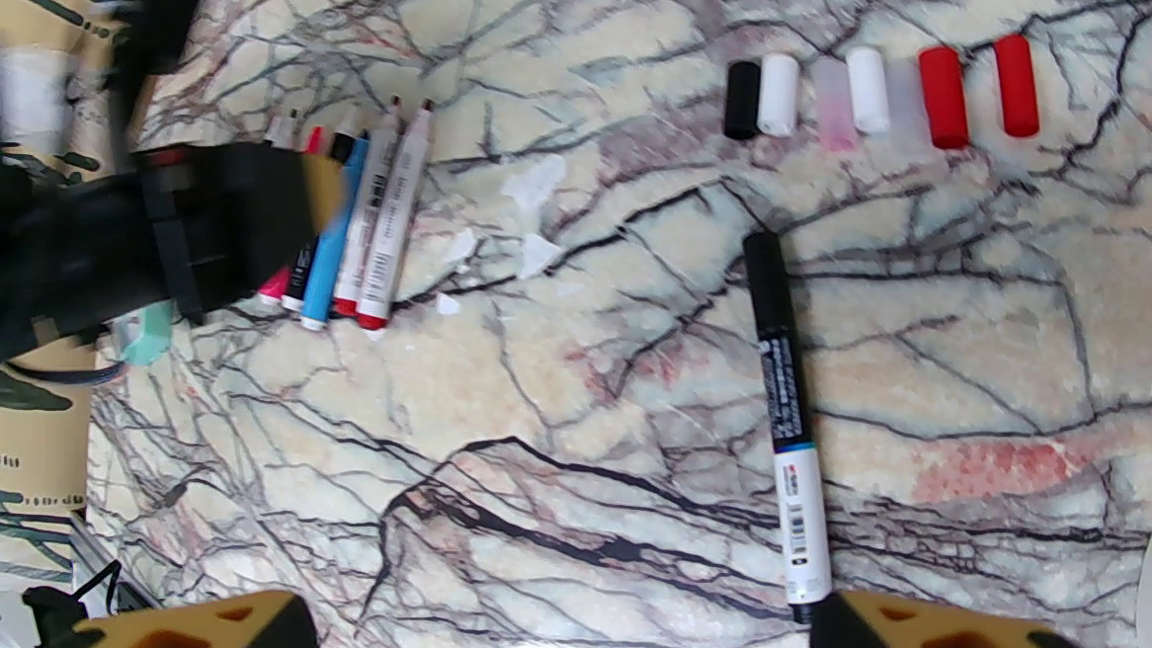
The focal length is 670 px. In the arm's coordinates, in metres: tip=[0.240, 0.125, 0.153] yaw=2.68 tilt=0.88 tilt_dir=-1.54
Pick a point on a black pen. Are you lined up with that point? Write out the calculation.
Black pen: pixel (786, 429)
Where the gripper would land if it went straight down: (785, 495)
Gap right in the picture ≈ 0.000 m
Gap up in the picture ≈ 0.024 m
Picture right, in the arm's axes = (cos(yaw), sin(yaw)) = (cos(2.68), sin(2.68)) = (-0.895, 0.445)
Picture up, in the arm's axes = (-sin(yaw), cos(yaw)) = (-0.445, -0.895)
Move = gap right × picture right + gap up × picture up = 0.000 × (-0.895, 0.445) + 0.024 × (-0.445, -0.895) = (-0.011, -0.021) m
New position = tip + move = (0.240, 0.125) + (-0.011, -0.021) = (0.229, 0.104) m
Distance to move = √((-0.011)² + (-0.021)²) = 0.024 m
Lined up (within 0.02 m)? 0.024 ≥ 0.02, so no
